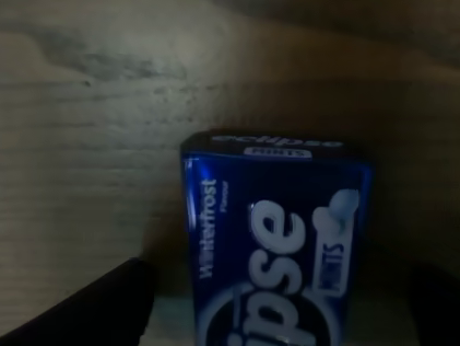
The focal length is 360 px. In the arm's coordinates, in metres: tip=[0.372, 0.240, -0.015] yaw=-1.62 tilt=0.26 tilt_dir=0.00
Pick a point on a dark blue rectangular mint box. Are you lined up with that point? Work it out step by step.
Dark blue rectangular mint box: pixel (276, 241)
Spot straight below the gripper: (285, 262)
Error right in the picture ≈ -0.002 m
Error up in the picture ≈ 0.021 m
Picture right, in the arm's axes = (cos(yaw), sin(yaw)) = (cos(-1.62), sin(-1.62)) = (-0.049, -0.999)
Picture up, in the arm's axes = (-sin(yaw), cos(yaw)) = (0.999, -0.049)
Move = error right · picture right + error up · picture up = -0.002 · (-0.049, -0.999) + 0.021 · (0.999, -0.049) = (0.021, 0.001) m
Goal = tip + move = (0.372, 0.240) + (0.021, 0.001) = (0.393, 0.241) m
Length of the move = √(0.021² + 0.001²) = 0.021 m
Lined up (within 0.02 m)? 0.021 ≥ 0.02, so no
